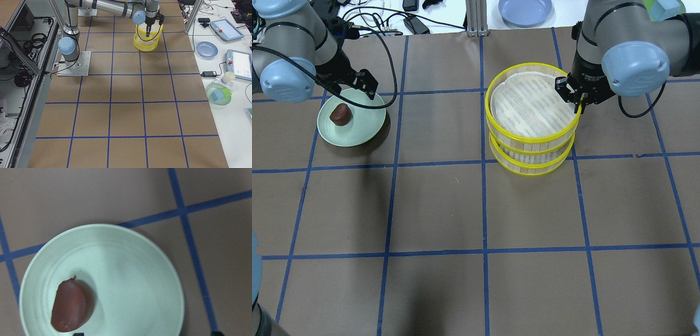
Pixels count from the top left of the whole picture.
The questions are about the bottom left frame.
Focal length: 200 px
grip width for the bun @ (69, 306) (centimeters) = 4.7
